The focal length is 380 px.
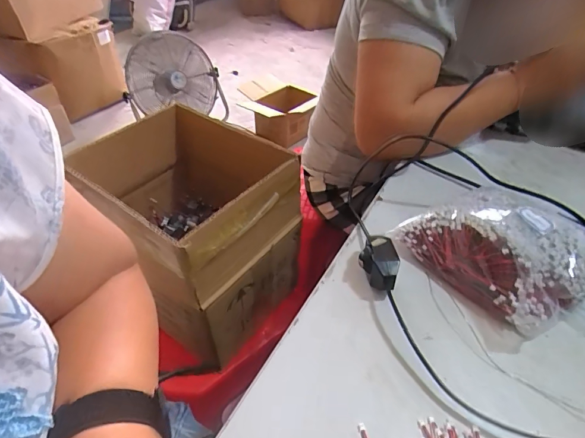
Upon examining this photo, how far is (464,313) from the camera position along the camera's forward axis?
1.118 ft

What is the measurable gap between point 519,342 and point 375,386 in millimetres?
135

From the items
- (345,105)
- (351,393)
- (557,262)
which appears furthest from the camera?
(345,105)

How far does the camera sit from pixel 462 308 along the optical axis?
1.124ft

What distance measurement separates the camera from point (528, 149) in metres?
0.54

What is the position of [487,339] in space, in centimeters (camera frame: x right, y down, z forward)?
(16.7, 10.4, 32.3)

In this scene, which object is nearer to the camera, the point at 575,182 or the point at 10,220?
the point at 10,220

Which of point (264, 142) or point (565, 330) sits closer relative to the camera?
point (565, 330)

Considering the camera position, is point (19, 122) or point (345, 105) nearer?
point (19, 122)

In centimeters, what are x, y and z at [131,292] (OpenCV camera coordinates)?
(-12.1, 5.5, 28.3)

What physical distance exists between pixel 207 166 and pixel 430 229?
1.539 ft

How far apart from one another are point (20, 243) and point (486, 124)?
0.54m

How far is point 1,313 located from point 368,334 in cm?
25.8

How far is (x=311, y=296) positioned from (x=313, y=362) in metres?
0.07

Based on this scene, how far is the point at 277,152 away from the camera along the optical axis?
0.59 metres

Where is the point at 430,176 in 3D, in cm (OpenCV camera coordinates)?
(17.2, -5.3, 46.9)

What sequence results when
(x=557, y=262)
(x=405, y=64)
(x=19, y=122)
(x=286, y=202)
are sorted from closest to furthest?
(x=19, y=122) → (x=557, y=262) → (x=405, y=64) → (x=286, y=202)

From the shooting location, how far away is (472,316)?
33.8 cm

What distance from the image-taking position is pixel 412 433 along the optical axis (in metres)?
0.27

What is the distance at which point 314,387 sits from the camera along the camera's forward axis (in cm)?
29.2

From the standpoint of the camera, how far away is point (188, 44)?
5.753 ft

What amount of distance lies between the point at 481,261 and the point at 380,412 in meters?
0.16

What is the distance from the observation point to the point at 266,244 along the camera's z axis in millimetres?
558
